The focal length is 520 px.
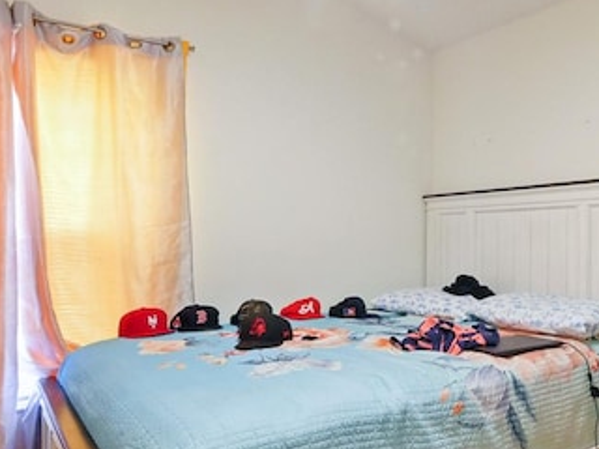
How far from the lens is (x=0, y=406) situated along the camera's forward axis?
7.80 ft

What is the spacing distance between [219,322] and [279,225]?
679 mm

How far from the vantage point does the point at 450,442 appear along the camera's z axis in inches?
55.2

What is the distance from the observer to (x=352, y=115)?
345 centimetres

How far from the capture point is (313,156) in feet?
10.8

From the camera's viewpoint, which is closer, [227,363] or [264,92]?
[227,363]

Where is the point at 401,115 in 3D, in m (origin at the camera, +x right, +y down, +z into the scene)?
(0.73, -0.75, 3.65)

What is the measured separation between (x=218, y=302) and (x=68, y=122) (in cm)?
107

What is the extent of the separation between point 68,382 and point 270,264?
4.15ft

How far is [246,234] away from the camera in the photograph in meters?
3.05

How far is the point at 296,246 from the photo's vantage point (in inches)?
125

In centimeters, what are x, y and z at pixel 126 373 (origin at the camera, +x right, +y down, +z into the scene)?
(-52, 47, 174)

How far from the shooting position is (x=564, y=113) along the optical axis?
9.06ft

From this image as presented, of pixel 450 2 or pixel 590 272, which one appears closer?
pixel 590 272

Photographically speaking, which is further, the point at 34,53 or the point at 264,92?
the point at 264,92

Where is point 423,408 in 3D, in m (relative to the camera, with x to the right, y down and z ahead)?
(0.35, 0.52, 1.38)

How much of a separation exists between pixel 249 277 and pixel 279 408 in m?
1.78

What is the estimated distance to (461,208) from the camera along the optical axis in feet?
10.9

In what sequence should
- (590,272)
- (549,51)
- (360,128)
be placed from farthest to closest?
(360,128)
(549,51)
(590,272)

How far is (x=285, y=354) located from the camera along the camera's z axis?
1.84 meters

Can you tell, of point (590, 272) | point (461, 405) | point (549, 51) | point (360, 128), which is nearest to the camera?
point (461, 405)

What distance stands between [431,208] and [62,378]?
2.40m

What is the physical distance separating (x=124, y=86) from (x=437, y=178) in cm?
203
